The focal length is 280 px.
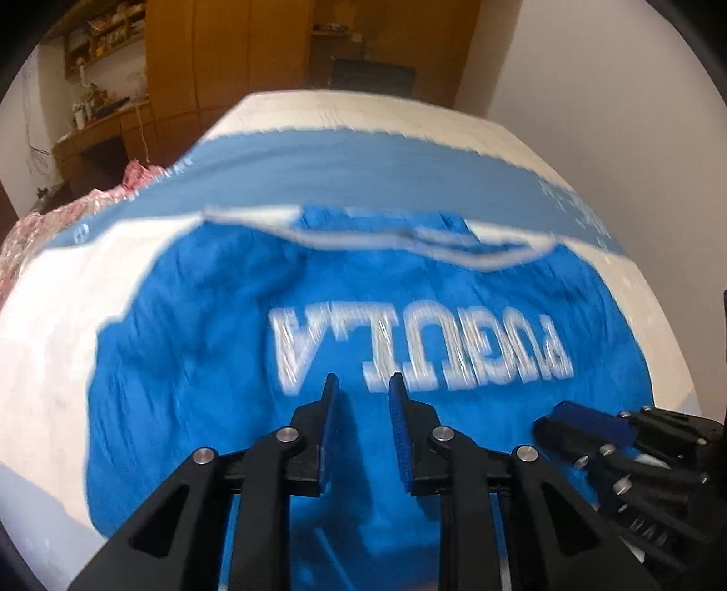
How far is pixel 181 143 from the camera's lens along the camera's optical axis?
138.1cm

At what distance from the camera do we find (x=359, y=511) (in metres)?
0.11

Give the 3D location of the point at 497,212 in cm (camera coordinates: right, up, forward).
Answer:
(20.0, 14.6, 36.8)

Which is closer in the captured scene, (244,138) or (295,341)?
(295,341)

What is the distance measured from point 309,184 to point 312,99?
0.55 meters

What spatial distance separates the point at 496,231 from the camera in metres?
0.33

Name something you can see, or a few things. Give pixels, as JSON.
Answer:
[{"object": "bright blue garment", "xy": [204, 363]}]

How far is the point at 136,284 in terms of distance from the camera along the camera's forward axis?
0.21 m

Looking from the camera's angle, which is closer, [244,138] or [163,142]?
[244,138]

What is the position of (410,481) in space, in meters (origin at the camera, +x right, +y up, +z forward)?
(0.013, -0.048, 0.066)

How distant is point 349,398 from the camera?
14.1cm

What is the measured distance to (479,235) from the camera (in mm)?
320

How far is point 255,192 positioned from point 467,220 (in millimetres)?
273

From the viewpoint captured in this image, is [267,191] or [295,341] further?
[267,191]

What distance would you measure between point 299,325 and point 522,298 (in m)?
0.18

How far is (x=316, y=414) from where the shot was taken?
0.302ft

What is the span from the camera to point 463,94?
175.7cm

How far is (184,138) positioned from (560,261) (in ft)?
7.07
